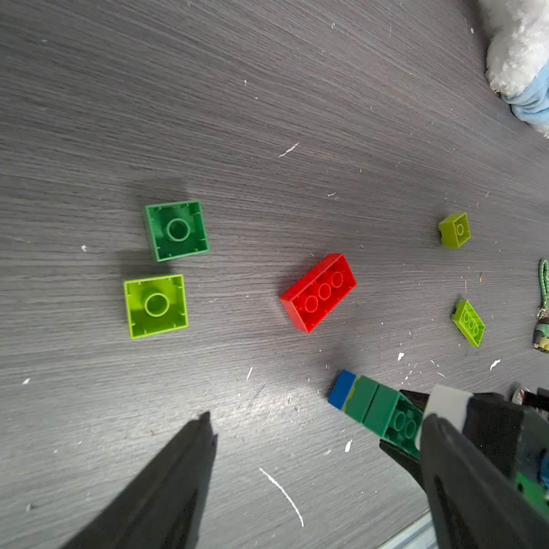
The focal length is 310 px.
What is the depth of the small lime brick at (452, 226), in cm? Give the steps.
Real size: about 3.8 cm
Edge pixels: (450, 215), (457, 247)
Size in the image = sqrt((457 - 450)^2 + (247 - 215)^2) = 33 px
Distance from the camera = focal length * real size / size in the image = 310 * 3.8 / 33 = 35.7 cm
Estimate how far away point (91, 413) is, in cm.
18.4
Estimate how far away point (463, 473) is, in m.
0.069
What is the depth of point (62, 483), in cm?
17.7
